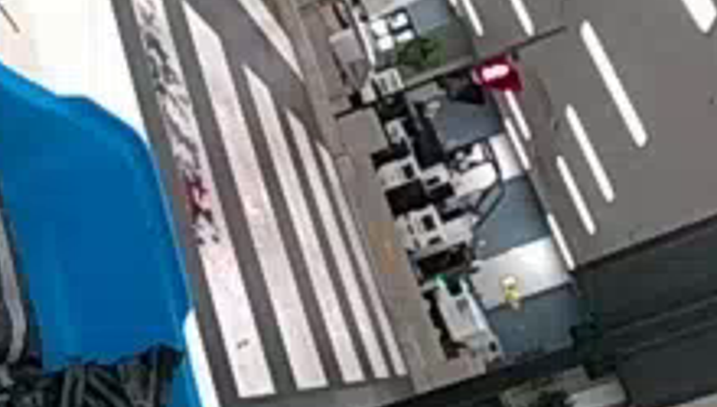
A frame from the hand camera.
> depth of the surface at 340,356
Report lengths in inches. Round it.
around 172 inches
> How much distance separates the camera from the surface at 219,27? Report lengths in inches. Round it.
around 181 inches
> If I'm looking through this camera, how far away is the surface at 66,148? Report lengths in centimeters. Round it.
around 40 centimeters
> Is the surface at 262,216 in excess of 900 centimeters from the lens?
no
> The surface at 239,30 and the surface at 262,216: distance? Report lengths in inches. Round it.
around 77 inches
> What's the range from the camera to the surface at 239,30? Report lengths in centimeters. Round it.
around 520 centimeters
